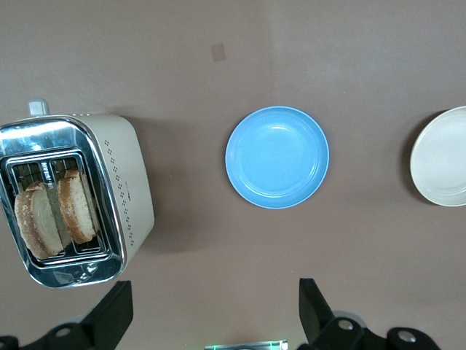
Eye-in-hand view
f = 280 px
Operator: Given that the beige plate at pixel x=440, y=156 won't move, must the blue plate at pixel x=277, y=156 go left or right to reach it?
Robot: right
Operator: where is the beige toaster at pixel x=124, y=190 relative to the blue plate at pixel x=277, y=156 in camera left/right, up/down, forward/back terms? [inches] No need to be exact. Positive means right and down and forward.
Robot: (-10, +2, -5)
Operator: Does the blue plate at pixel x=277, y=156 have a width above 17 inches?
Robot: nope
